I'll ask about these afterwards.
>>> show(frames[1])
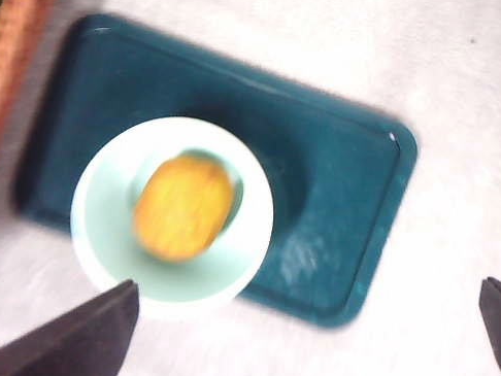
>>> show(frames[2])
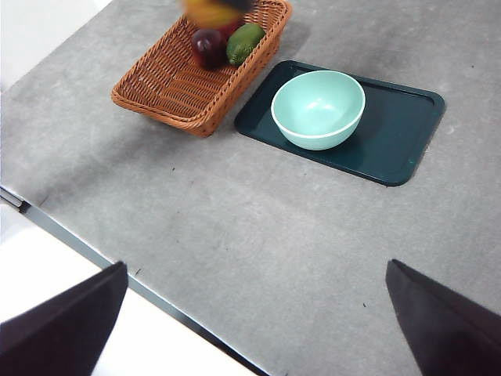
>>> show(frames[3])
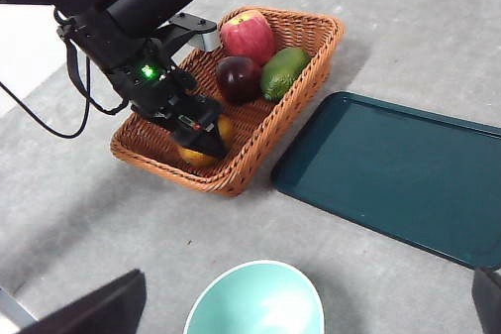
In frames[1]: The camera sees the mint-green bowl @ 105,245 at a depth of 0.298 meters.
